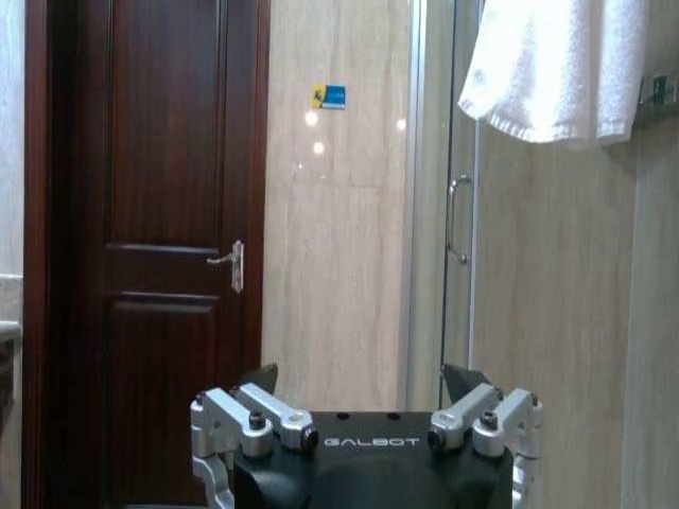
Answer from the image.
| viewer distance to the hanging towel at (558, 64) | 53 cm. |
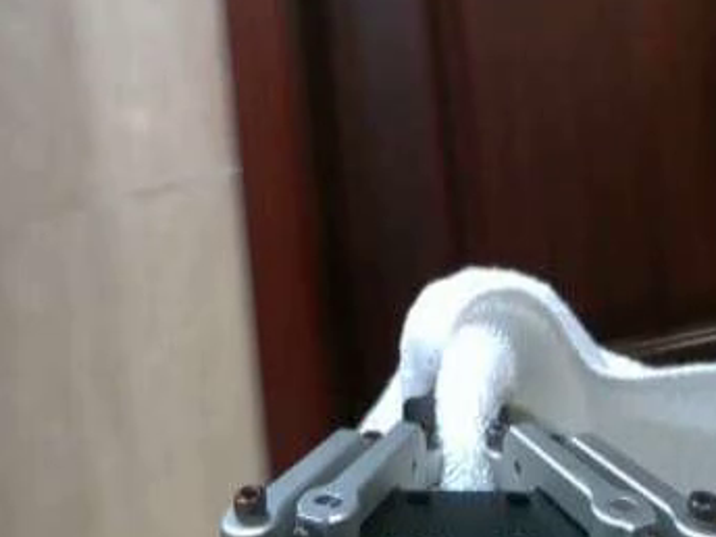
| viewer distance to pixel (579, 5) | 72 cm. |
